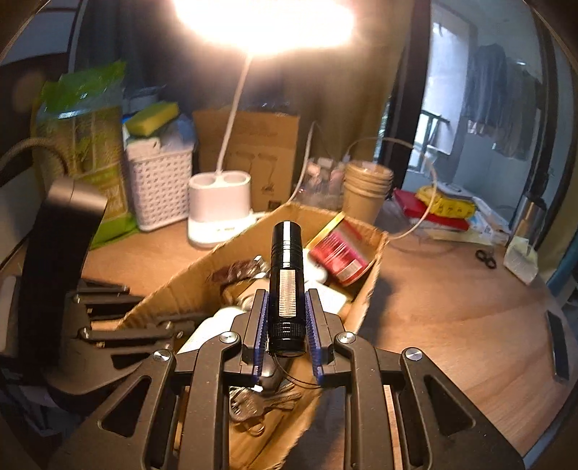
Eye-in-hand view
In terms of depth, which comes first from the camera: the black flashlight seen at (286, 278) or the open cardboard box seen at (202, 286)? the black flashlight
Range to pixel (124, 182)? 25.5 cm
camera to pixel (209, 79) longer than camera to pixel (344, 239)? yes
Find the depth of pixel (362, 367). 6.1 cm
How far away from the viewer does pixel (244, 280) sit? 16.7 cm
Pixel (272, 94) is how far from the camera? 35.0 cm
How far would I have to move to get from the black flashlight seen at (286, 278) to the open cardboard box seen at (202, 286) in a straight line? 9.3 cm
